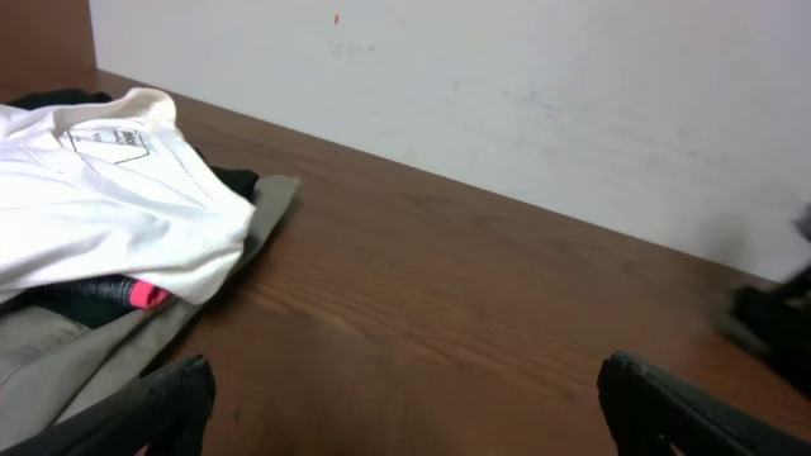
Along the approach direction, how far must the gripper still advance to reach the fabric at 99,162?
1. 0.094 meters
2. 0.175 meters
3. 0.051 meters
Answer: 2.
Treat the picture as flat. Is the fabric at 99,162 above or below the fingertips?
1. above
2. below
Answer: 1.
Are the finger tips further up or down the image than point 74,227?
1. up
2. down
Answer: 2.
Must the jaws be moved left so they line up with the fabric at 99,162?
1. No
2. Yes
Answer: 2.
